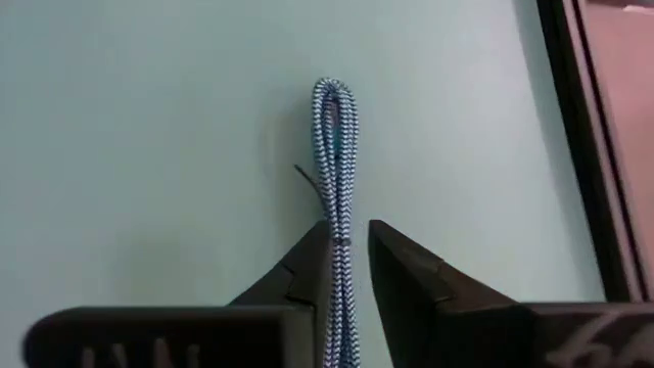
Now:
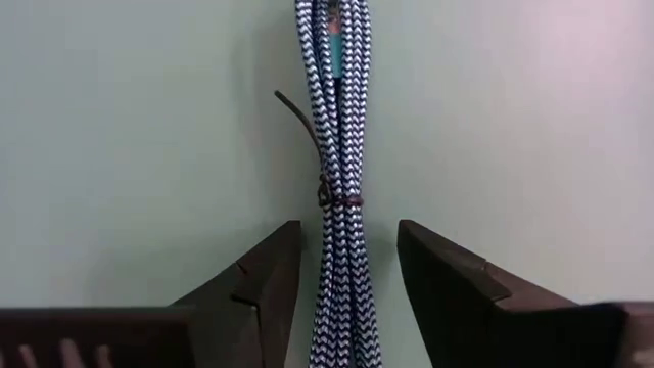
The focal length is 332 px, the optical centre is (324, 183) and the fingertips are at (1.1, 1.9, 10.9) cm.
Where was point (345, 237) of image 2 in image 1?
[340, 266]
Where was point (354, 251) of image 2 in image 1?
[345, 276]
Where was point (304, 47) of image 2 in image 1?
[316, 133]
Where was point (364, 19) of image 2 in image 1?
[354, 113]
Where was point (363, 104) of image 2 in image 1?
[352, 171]
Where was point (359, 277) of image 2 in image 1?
[348, 293]
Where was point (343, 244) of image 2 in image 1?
[339, 271]
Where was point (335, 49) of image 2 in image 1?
[336, 134]
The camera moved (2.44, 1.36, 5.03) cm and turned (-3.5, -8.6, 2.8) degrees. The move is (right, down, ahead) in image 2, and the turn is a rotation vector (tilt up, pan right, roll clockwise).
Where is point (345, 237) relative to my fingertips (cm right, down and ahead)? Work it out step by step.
In image 1: (340, 266)
Lens distortion: small
Corrected for the turn = (340, 266) rotated by (3.5, 8.6, -2.8) degrees = (394, 244)
Disparity in x = 394 - 345 = 49 px
Pixels from centre = 394 - 324 = 70 px
Depth = (focal length * move right - pixels from centre * move ahead) / disparity = (332 * 2.44 - 70 * 5.03) / 49 = (810.08 - 352.1) / 49 = 457.98 / 49 = 9.3 cm
Right of the camera = (x - centre x) * depth / focal length = (345 - 324) * 9.3 / 332 = 0.6 cm
Down from the camera = (y - centre y) * depth / focal length = (237 - 183) * 9.3 / 332 = 1.5 cm
From the fingertips = (right, down, depth) - fingertips = (0.6, 1.5, 9.3) - (1.1, 1.9, 10.9) = (-0.5, -0.4, -1.6) cm
If I closed now, would that point be between the fingertips? yes
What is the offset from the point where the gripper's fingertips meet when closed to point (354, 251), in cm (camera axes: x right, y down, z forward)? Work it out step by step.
In image 1: (345, 276)
Lens distortion: small
Corrected for the turn = (345, 276) rotated by (3.5, 8.6, -2.8) degrees = (399, 254)
Disparity in x = 399 - 354 = 45 px
Pixels from centre = 399 - 324 = 75 px
Depth = (focal length * move right - pixels from centre * move ahead) / disparity = (332 * 2.44 - 75 * 5.03) / 45 = (810.08 - 377.25) / 45 = 432.83 / 45 = 9.6 cm
Right of the camera = (x - centre x) * depth / focal length = (354 - 324) * 9.6 / 332 = 0.9 cm
Down from the camera = (y - centre y) * depth / focal length = (251 - 183) * 9.6 / 332 = 2.0 cm
From the fingertips = (right, down, depth) - fingertips = (0.9, 2.0, 9.6) - (1.1, 1.9, 10.9) = (-0.2, 0.1, -1.3) cm
If I closed now, would that point be between the fingertips? yes
